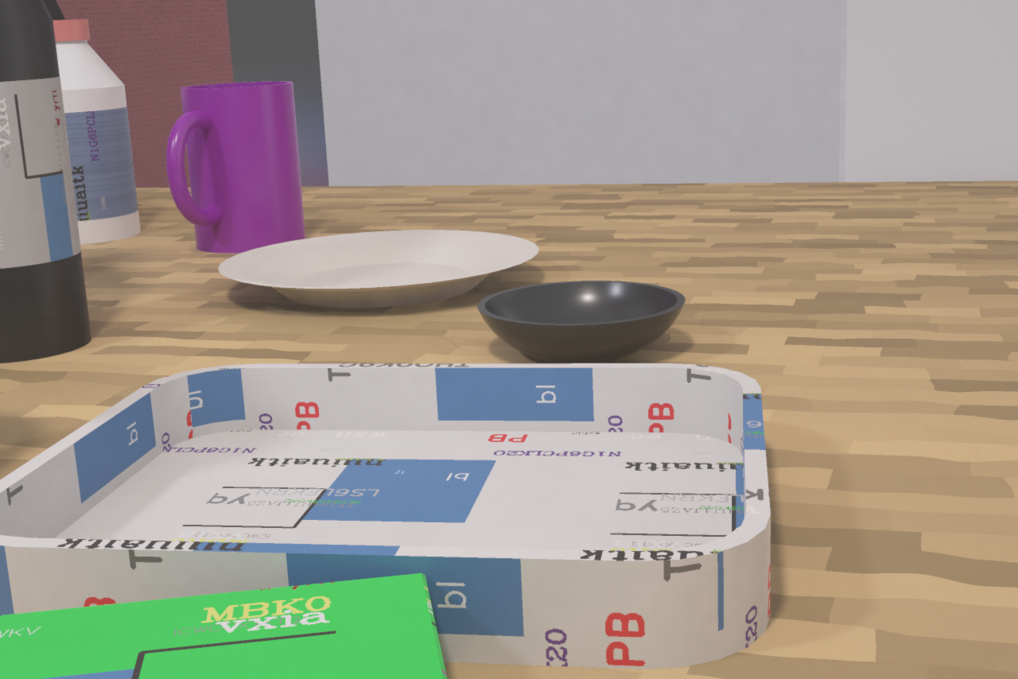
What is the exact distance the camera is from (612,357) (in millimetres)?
511

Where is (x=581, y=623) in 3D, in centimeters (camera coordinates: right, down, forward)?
(1.5, 5.9, 27.8)

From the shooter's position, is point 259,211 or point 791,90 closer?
point 259,211

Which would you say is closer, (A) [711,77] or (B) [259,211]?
(B) [259,211]

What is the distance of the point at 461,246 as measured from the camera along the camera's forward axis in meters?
0.724

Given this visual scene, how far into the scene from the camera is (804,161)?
171.2cm

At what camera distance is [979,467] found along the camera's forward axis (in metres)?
0.387

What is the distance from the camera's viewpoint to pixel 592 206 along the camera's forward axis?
92.6 cm

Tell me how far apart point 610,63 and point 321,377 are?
1380 mm

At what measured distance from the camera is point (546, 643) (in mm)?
280

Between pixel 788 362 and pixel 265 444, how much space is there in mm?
201

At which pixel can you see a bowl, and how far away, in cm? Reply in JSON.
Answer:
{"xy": [581, 310], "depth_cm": 56.3}

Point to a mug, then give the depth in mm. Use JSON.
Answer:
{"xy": [238, 165], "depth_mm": 790}

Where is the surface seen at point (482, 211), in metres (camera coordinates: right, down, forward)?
(-0.018, -0.089, 0.927)

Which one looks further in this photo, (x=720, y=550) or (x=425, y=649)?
(x=720, y=550)

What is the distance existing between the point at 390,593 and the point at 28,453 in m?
0.216

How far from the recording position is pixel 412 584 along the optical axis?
0.274 meters

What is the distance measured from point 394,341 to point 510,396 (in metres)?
0.150

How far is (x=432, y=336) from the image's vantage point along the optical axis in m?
0.573
